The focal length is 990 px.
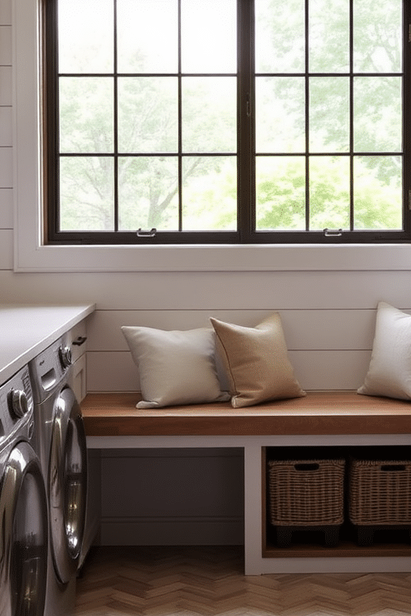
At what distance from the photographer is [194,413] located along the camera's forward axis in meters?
3.54

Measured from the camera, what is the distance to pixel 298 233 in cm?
399

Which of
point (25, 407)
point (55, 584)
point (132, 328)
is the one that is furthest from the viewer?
point (132, 328)

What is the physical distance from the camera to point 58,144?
13.2 feet

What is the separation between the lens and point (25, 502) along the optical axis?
238cm

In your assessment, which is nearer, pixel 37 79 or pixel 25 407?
pixel 25 407

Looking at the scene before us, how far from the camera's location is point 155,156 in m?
3.98

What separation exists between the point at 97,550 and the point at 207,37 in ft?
6.83

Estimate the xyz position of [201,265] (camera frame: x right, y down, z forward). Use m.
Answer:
(-0.02, -0.17, 3.92)

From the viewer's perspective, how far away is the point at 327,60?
3.94 meters

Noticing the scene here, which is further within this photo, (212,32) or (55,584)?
(212,32)

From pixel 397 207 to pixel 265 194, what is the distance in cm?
54

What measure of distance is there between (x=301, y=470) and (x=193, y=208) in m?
1.14

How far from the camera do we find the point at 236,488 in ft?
13.2

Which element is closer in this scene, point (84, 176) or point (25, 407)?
point (25, 407)

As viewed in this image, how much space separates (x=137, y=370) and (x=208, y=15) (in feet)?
4.76

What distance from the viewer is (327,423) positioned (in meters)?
3.48

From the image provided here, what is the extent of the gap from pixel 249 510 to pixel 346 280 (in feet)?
3.26

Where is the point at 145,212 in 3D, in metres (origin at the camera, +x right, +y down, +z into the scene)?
(-0.24, -0.39, 4.01)

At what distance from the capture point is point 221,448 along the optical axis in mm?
4003

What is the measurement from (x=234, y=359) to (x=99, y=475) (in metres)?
0.72

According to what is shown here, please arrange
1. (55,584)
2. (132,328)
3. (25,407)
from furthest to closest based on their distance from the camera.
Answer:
(132,328) > (55,584) > (25,407)

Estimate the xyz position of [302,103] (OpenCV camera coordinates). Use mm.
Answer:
(392, -825, 3958)
